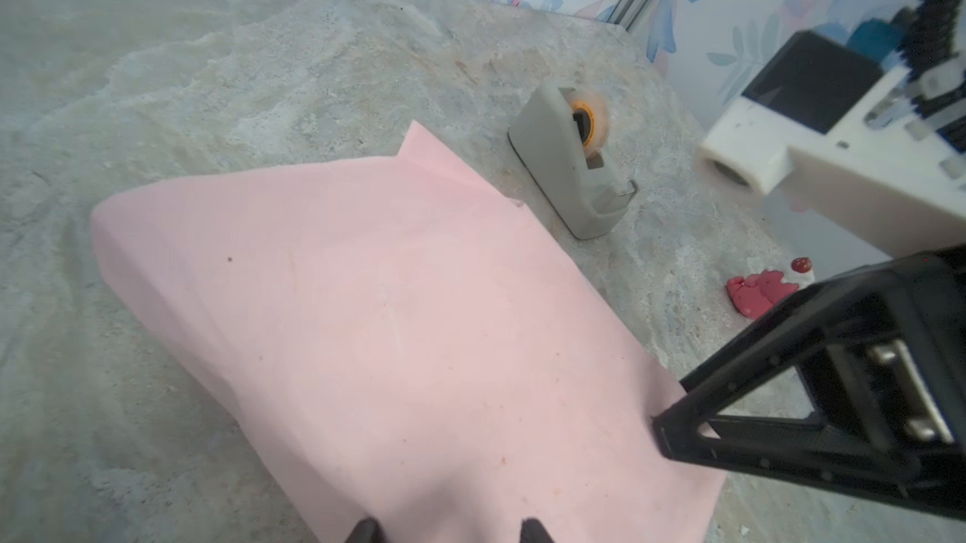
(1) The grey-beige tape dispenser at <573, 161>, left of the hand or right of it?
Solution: right
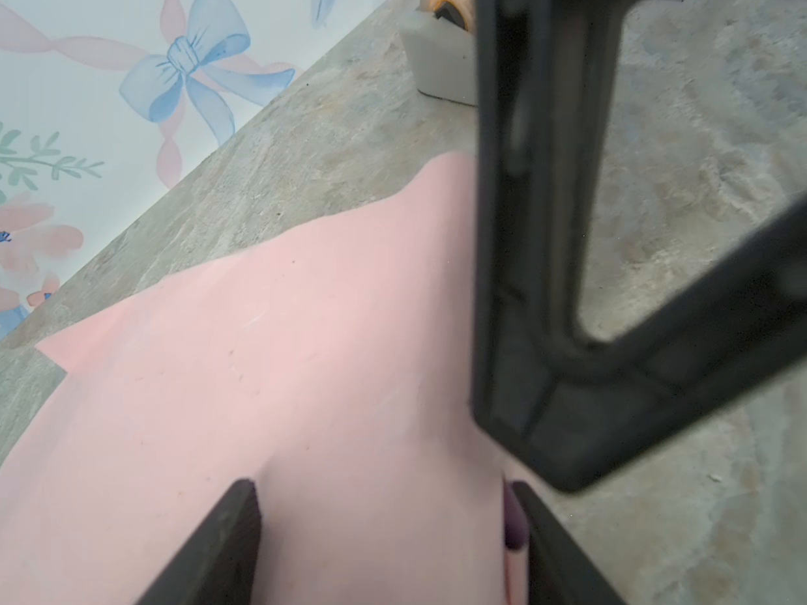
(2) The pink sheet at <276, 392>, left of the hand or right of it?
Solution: left
